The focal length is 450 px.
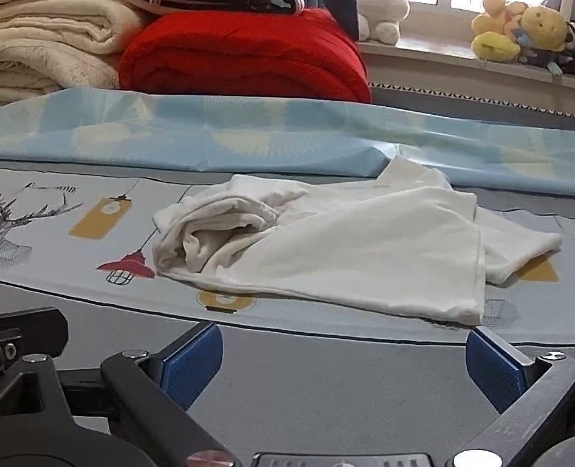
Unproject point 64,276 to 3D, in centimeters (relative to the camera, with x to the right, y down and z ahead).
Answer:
(-27.7, 5.3, 51.7)

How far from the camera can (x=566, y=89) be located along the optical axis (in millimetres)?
1265

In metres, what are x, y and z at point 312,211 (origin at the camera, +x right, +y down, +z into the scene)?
(0.035, -0.031, 0.647)

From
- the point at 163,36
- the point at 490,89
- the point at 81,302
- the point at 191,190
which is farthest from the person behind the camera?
the point at 490,89

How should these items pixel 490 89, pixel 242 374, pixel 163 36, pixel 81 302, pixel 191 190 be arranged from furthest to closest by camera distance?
pixel 490 89 > pixel 163 36 > pixel 191 190 > pixel 81 302 > pixel 242 374

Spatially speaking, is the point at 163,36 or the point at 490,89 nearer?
the point at 163,36

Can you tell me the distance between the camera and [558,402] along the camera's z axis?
0.225ft

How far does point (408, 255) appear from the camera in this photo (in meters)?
0.566

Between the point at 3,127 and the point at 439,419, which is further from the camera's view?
the point at 3,127

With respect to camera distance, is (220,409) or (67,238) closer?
(220,409)

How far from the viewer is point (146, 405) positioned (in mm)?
76

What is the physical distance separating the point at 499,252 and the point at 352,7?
2.494ft

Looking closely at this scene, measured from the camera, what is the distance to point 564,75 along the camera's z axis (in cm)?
124.6

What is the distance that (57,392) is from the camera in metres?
0.076

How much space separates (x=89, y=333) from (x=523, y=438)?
451 millimetres

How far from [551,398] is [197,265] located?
48.1cm

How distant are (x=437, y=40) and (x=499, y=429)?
5.791 feet

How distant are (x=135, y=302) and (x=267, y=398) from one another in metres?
0.197

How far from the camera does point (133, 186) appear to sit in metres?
0.735

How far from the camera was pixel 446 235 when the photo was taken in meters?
0.589

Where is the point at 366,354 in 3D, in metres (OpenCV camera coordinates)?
(0.073, 0.115, 0.418)

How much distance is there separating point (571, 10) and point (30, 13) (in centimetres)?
194.3

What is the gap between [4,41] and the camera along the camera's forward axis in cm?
96.3
